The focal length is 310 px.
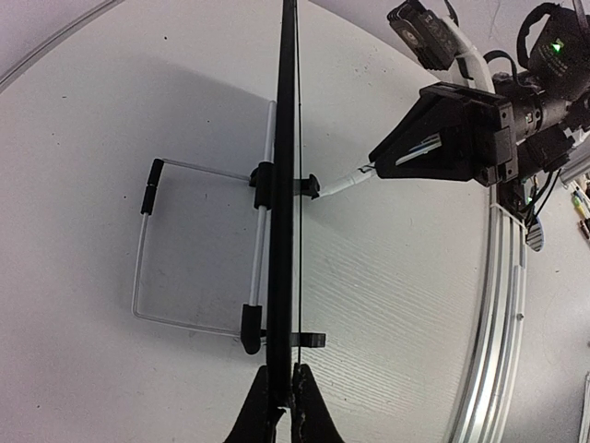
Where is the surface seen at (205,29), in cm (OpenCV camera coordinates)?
(-12.5, -28.5, 40.9)

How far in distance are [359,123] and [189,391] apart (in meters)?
0.380

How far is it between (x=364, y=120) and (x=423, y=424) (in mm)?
395

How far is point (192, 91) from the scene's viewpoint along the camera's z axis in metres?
0.353

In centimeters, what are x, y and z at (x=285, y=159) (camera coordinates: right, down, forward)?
(-0.1, -1.5, 8.1)

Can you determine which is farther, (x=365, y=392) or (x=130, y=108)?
(x=130, y=108)

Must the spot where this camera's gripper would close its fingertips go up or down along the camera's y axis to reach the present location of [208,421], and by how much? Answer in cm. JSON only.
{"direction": "down", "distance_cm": 12.4}

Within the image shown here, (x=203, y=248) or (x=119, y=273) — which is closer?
(x=119, y=273)

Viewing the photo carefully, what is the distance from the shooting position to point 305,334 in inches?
10.12

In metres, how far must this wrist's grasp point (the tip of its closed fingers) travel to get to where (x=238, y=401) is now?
0.187

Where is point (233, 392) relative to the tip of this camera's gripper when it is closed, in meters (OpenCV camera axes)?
(-0.047, 0.101, 0.147)

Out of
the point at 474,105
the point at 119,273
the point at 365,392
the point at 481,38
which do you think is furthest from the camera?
the point at 481,38

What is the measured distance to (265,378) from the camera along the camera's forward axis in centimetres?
8.1

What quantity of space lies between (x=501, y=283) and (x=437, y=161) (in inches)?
10.84

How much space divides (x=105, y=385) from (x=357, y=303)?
25.3cm

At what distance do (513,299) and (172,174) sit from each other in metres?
0.480

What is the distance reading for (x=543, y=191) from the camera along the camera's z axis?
442 mm

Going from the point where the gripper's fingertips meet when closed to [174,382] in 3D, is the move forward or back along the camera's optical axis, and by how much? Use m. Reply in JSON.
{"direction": "forward", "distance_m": 0.136}

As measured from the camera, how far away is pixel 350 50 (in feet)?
1.601

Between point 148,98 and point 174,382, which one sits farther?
point 148,98

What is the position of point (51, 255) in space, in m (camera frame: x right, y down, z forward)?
(-0.220, 0.036, 0.234)

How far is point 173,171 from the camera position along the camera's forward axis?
306 millimetres

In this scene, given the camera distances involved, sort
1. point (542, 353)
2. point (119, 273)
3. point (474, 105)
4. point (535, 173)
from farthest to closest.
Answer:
point (535, 173) → point (542, 353) → point (119, 273) → point (474, 105)

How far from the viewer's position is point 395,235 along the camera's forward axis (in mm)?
357

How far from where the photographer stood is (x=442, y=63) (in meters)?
0.186

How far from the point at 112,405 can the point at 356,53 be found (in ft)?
1.934

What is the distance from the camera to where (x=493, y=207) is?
17.20 inches
